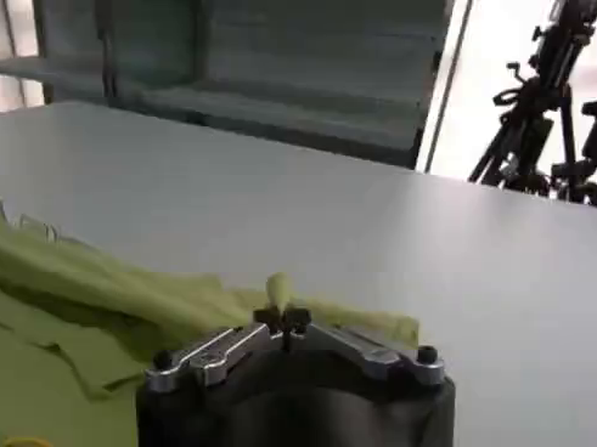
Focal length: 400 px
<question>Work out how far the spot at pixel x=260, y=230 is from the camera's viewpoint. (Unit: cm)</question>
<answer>42.8 centimeters</answer>
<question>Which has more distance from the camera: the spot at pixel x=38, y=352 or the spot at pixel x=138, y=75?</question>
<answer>the spot at pixel x=138, y=75</answer>
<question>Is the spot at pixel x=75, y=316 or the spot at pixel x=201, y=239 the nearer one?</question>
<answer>the spot at pixel x=75, y=316</answer>
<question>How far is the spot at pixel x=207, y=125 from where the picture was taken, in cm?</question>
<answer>163.9 centimeters</answer>
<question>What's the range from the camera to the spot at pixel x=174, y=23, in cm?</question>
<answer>139.5 centimeters</answer>
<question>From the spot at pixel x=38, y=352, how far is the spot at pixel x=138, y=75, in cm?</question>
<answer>124.9 centimeters</answer>
